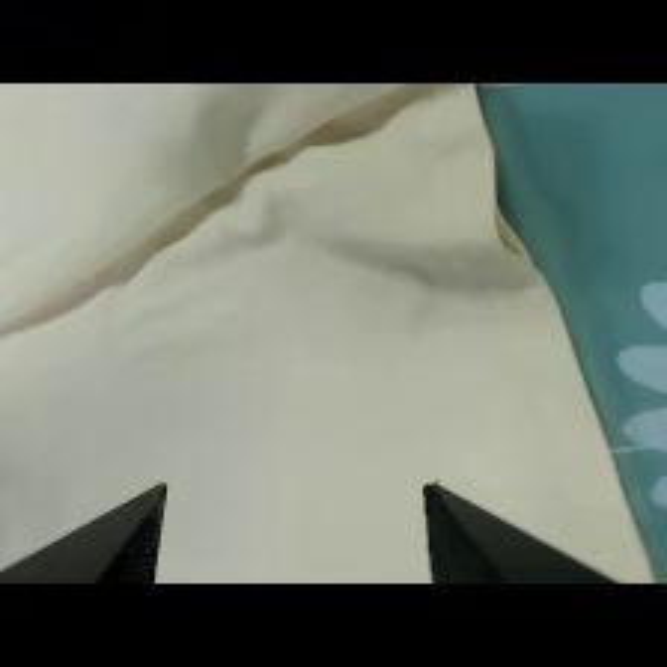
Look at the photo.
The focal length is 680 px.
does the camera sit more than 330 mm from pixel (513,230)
No.
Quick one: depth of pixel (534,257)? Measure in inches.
About 8.4 in.
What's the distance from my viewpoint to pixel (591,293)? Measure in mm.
About 205 mm.
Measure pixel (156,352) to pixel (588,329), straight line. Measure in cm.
About 20.1 cm.
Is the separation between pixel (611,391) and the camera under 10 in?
Yes.
